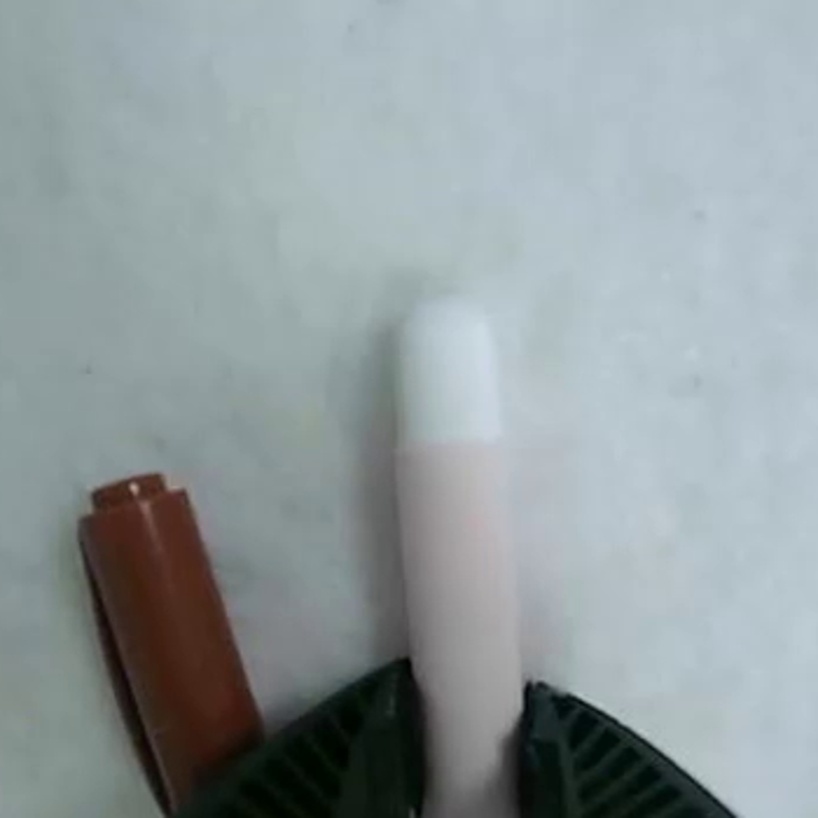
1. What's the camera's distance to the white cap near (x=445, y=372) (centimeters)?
The camera is 12.5 cm from the white cap near (x=445, y=372).
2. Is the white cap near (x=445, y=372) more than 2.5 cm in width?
no
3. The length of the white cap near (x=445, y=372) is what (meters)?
Somewhere around 0.017 m.
